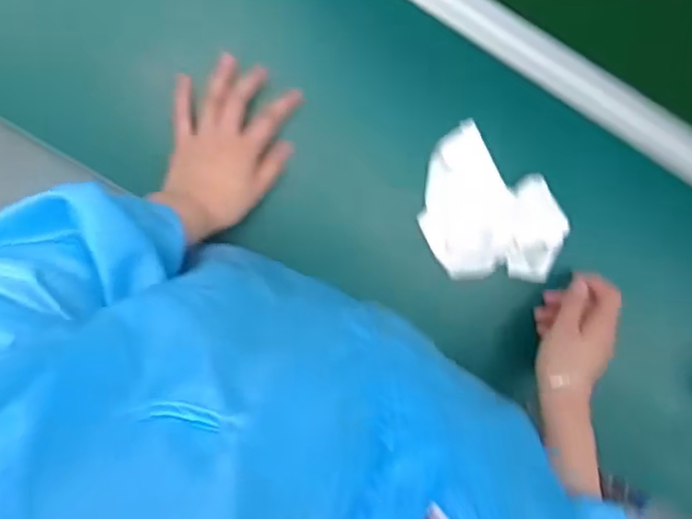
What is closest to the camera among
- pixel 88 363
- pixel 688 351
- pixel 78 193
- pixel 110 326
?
pixel 88 363

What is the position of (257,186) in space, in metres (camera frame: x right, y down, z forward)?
(-0.081, -0.068, 0.630)

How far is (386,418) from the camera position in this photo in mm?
325

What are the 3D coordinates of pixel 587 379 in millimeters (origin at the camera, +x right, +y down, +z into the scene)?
(209, 103, 579)

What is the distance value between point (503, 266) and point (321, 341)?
356 millimetres

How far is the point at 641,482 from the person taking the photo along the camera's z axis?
2.499ft

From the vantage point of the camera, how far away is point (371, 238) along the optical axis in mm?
796

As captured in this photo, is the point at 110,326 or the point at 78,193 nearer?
the point at 110,326

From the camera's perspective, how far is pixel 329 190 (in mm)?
794

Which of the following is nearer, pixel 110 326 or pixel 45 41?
pixel 110 326

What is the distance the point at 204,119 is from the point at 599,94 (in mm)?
398

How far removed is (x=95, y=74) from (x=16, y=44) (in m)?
0.083

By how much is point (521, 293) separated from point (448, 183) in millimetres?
139

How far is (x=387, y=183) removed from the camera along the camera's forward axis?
0.771m

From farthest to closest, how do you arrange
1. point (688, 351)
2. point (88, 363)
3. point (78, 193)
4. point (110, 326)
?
point (688, 351) → point (78, 193) → point (110, 326) → point (88, 363)

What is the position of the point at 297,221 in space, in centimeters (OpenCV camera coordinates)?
(-5.6, -4.6, 80.9)

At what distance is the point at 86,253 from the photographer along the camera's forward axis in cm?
43.4

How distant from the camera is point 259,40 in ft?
2.454

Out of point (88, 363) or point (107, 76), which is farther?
point (107, 76)

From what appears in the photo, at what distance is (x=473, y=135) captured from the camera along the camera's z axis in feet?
2.158

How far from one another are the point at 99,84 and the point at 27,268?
44.1 centimetres

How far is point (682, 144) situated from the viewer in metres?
0.688

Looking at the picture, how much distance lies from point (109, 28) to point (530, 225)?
496 millimetres
